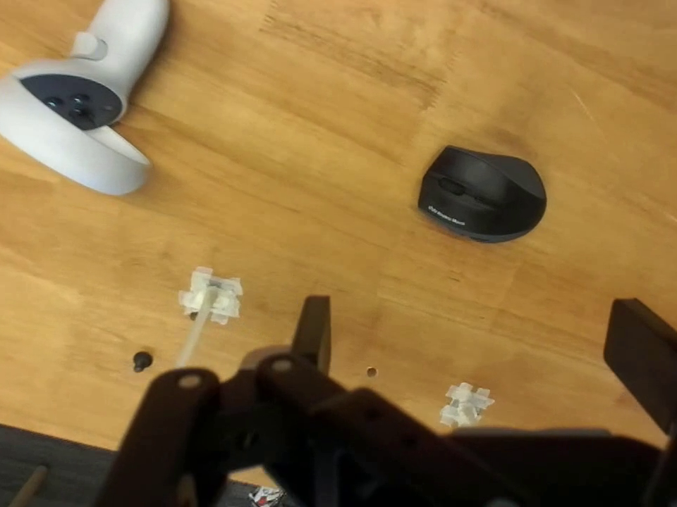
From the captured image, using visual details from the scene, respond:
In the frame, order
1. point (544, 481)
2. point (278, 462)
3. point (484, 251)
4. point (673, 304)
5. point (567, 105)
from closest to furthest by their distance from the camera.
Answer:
1. point (544, 481)
2. point (278, 462)
3. point (567, 105)
4. point (484, 251)
5. point (673, 304)

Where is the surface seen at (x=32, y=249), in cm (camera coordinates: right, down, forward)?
(-23.3, -0.3, 41.0)

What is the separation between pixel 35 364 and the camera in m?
0.440

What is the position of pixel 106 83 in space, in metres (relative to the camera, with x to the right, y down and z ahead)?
(-0.145, -0.107, 0.335)

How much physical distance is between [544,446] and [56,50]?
0.395 meters

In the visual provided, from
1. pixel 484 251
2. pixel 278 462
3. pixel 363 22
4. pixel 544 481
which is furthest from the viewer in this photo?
pixel 484 251

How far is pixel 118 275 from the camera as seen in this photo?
41.9 cm

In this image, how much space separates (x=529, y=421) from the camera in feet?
1.605

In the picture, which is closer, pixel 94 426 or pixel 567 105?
pixel 567 105

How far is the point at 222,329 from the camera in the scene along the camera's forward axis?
1.440 feet

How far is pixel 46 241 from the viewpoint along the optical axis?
1.338ft

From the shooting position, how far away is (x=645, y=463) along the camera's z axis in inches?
3.36

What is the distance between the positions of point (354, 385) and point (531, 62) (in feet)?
0.996

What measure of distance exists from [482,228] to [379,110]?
118mm

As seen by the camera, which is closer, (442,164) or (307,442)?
(307,442)

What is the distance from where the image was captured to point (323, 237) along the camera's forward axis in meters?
0.416

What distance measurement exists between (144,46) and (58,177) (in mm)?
123

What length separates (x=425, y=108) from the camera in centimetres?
38.6

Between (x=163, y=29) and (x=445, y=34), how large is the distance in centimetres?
19.3

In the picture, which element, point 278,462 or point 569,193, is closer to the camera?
point 278,462

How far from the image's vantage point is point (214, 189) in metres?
0.399

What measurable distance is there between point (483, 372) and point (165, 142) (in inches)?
13.07

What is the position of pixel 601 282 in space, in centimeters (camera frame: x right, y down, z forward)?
(23.2, 2.5, 44.4)
